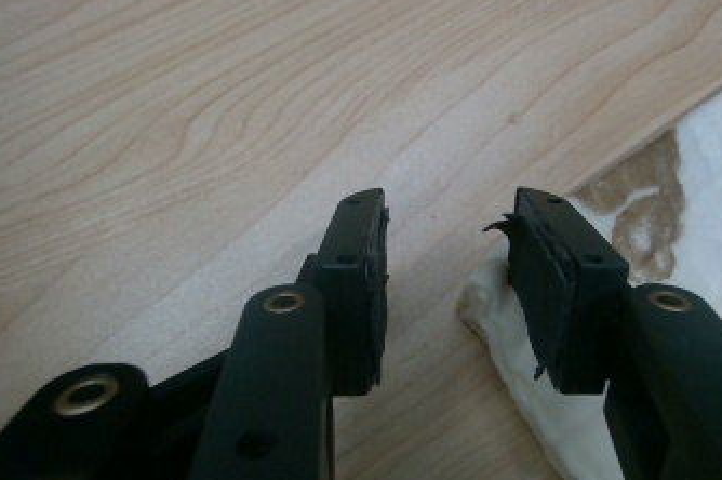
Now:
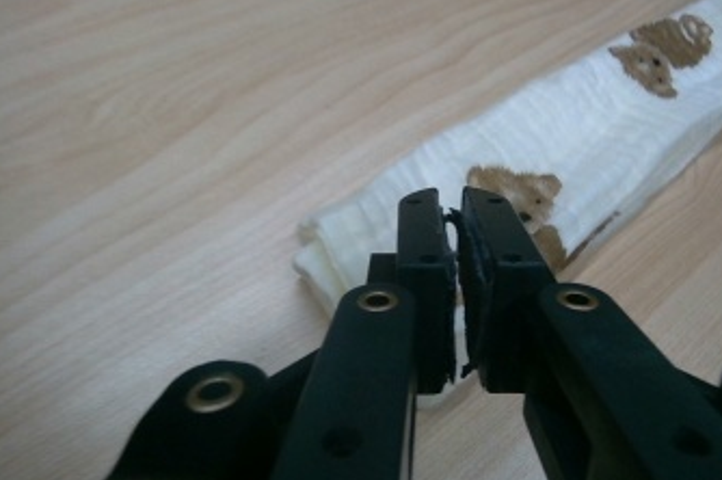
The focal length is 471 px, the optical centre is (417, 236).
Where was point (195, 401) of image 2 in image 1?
on the gripper
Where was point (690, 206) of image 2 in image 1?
out of view
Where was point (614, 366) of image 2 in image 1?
on the gripper
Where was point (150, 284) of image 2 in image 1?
hidden
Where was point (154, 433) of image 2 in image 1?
on the gripper
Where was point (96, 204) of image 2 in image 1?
[197, 292]
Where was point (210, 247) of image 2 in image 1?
hidden
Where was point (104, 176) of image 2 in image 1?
[206, 243]
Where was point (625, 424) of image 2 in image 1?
on the gripper
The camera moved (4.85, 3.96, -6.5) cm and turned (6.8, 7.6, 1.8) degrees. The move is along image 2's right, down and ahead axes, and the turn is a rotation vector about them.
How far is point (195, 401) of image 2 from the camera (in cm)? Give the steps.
Match in image 1: it moves with the camera, so can't triangulate
Estimated depth: about 5.9 cm
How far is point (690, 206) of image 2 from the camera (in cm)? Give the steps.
Match in image 1: out of view, so can't triangulate
Estimated depth: about 20.8 cm
